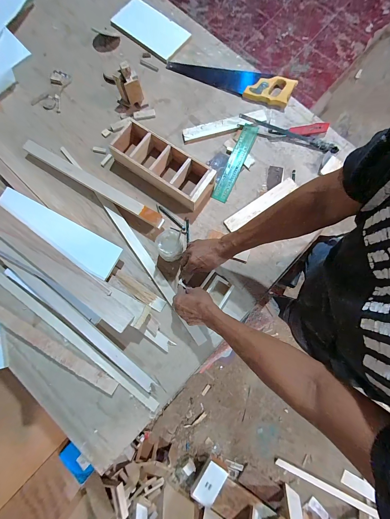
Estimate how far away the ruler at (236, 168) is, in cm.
66.8
